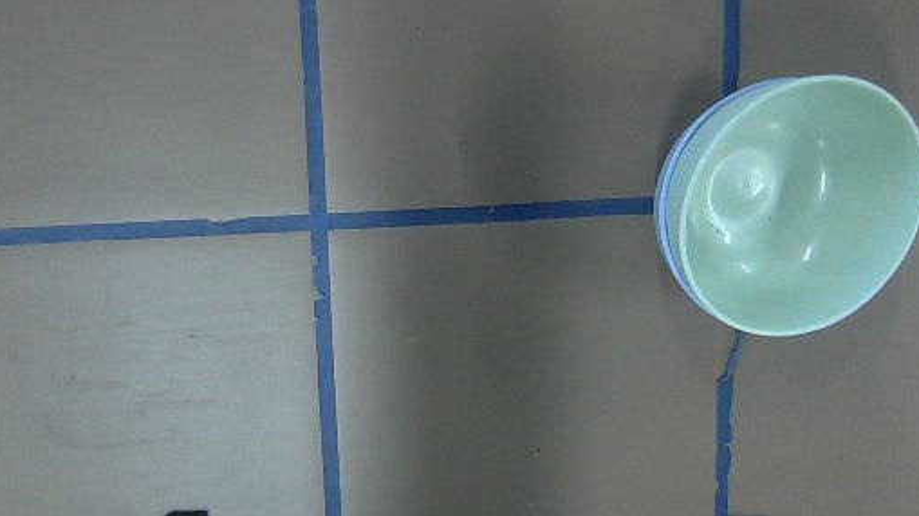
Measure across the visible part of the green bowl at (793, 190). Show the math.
True size ~ 13.2 cm
Edge pixels: (709, 113), (882, 286)
Size in pixels = sqrt((882 - 709)**2 + (286 - 113)**2) = 245 px
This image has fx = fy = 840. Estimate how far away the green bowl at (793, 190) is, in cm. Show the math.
Distance from the camera = focal length * true size / size in pixels = 840 * 13.2 / 245 = 45.3 cm
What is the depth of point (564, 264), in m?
0.499
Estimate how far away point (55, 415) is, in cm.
51.0
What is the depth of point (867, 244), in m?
0.452
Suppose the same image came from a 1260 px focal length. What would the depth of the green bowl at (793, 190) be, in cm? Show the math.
Distance from the camera = focal length * true size / size in pixels = 1260 * 13.2 / 245 = 67.9 cm
